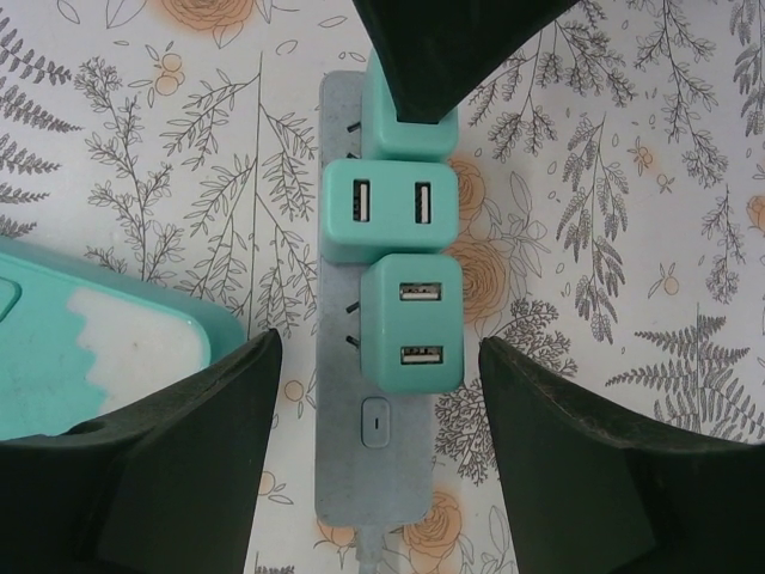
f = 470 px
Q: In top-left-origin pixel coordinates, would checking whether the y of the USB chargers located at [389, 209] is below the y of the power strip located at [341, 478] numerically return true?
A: yes
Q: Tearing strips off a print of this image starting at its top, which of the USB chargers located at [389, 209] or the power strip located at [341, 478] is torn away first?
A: the USB chargers
